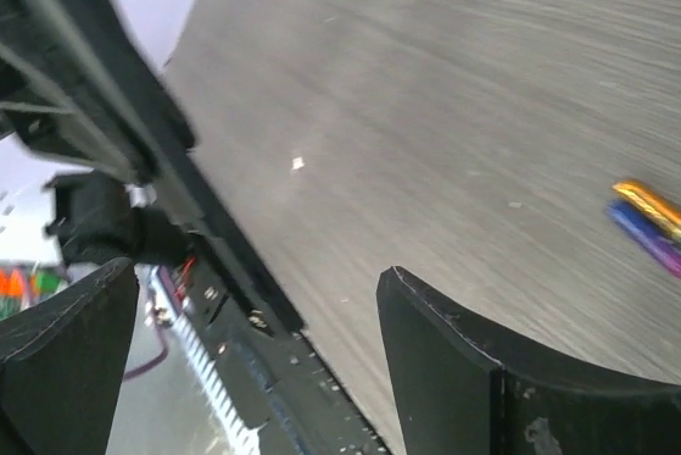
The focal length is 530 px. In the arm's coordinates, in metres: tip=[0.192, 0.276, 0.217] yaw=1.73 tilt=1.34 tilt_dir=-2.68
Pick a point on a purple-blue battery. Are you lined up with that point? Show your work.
Purple-blue battery: at (642, 231)
Spot straight below the gripper: (564, 319)
Offset right in the image ≈ 0.045 m
Offset up in the image ≈ 0.035 m
Image right, in the arm's axes = (cos(yaw), sin(yaw)) = (cos(1.73), sin(1.73)) = (-0.159, 0.987)
Image up, in the arm's axes = (-sin(yaw), cos(yaw)) = (-0.987, -0.159)
Move = offset right × image right + offset up × image up = 0.045 × (-0.159, 0.987) + 0.035 × (-0.987, -0.159) = (-0.042, 0.039) m
New position = tip + move = (0.192, 0.276) + (-0.042, 0.039) = (0.150, 0.315) m
Length of the move = √((-0.042)² + 0.039²) = 0.057 m
Lined up (within 0.02 m)? 0.057 ≥ 0.02, so no
